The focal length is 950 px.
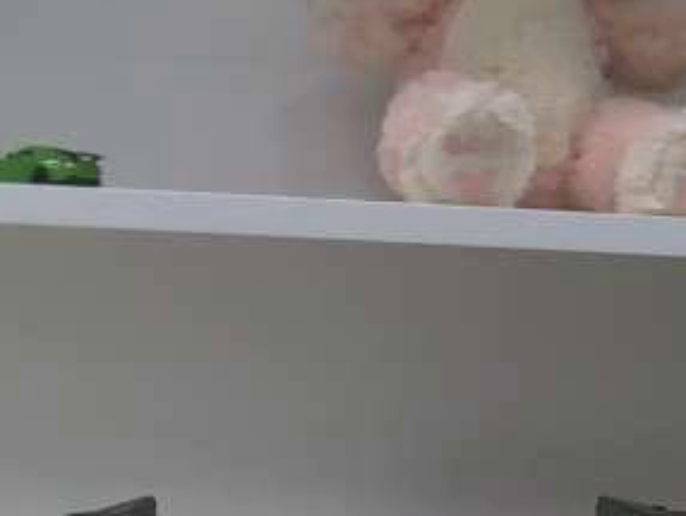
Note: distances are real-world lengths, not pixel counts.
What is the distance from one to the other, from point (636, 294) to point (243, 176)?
0.964 feet

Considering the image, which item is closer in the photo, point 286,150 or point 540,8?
point 540,8

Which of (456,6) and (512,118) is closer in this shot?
(512,118)

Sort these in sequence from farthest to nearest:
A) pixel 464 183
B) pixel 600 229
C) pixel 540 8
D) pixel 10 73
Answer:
pixel 10 73, pixel 540 8, pixel 464 183, pixel 600 229

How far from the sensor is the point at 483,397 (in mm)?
679

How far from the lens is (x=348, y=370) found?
2.209ft

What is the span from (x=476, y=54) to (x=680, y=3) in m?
0.134

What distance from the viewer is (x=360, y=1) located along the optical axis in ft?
1.818

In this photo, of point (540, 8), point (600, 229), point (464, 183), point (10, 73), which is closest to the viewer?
point (600, 229)

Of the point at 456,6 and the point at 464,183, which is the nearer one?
the point at 464,183

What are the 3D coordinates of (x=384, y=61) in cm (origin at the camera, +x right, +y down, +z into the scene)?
(2.5, -11.7, 56.8)

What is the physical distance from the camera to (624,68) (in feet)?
1.894

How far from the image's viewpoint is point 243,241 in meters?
0.667

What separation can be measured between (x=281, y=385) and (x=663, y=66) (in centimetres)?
32.7

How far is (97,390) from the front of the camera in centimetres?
66.4

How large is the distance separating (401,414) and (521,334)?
103 mm

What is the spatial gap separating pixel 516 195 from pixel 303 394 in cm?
26.1

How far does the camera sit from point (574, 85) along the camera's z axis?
1.774 feet

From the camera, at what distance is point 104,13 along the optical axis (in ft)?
2.156

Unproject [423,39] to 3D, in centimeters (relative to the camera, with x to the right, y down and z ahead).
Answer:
(4.8, -12.9, 56.8)

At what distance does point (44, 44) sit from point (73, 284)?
0.167 m

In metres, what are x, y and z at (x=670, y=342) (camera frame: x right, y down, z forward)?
(0.237, 0.061, 0.685)

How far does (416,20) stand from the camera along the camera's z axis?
566mm
